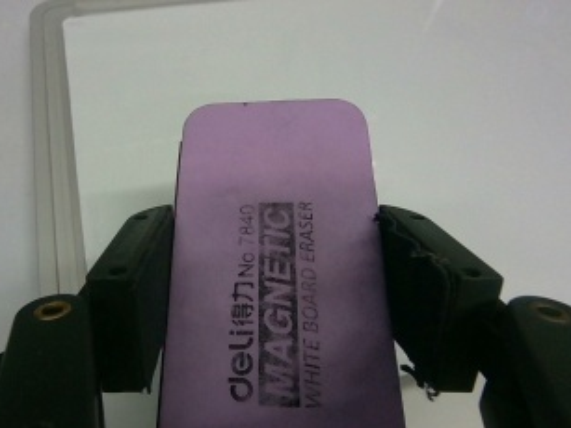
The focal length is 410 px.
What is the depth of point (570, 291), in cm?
16.8
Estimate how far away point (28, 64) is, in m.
0.22
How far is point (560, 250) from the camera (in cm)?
17.8
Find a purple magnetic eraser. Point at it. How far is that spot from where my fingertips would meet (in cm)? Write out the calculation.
Where the fingertips would meet: at (270, 250), depth ~ 11.4 cm
Purple magnetic eraser: at (281, 373), depth ~ 7.7 cm
Ahead = object depth - fingertip depth = 7.7 - 11.4 = -3.7 cm
Right of the fingertips ~ -0.1 cm
Down from the fingertips ~ 2.1 cm
Straight-line distance = sqrt(ahead**2 + right**2 + down**2) = sqrt((-3.7)**2 + (-0.1)**2 + 2.1**2) = 4.3 cm
